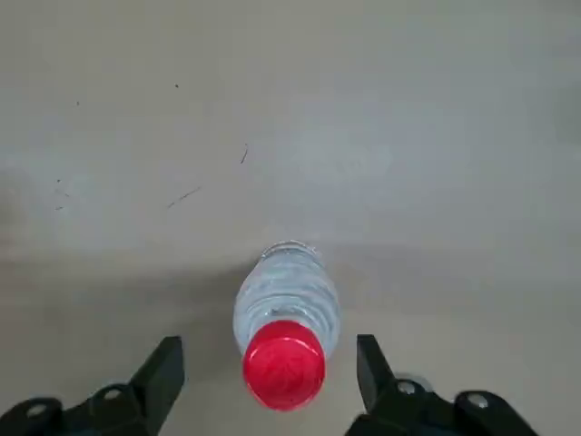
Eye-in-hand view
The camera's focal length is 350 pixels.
deeper of the surface at <175, 349> and the surface at <56, 150> = surface at <56, 150>
the surface at <326, 49> distance from viewpoint (cm) = 35.1
nearer to lens (the surface at <300, 321> / the surface at <17, 73>) = surface at <300, 321>
depth reading for the surface at <526, 328> (cm) = 34.9
